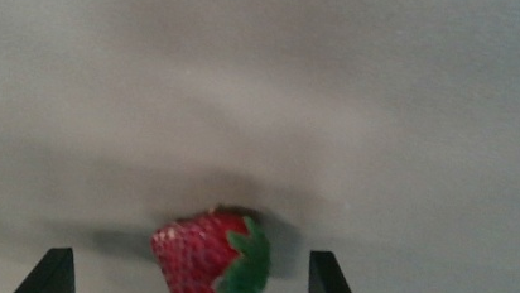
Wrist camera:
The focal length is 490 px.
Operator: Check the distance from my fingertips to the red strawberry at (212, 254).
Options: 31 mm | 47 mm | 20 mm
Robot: 31 mm
